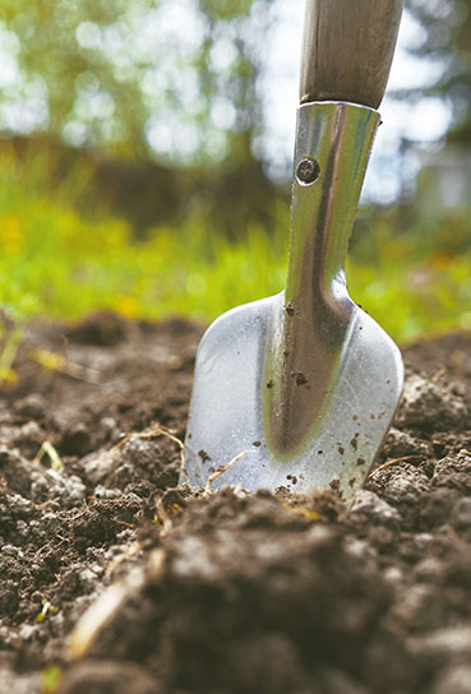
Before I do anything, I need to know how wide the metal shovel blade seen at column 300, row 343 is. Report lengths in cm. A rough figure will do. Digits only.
7
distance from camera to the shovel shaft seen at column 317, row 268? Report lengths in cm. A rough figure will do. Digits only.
35
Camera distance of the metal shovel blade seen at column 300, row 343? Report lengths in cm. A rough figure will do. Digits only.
36
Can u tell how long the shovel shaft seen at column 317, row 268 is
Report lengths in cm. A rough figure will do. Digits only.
13
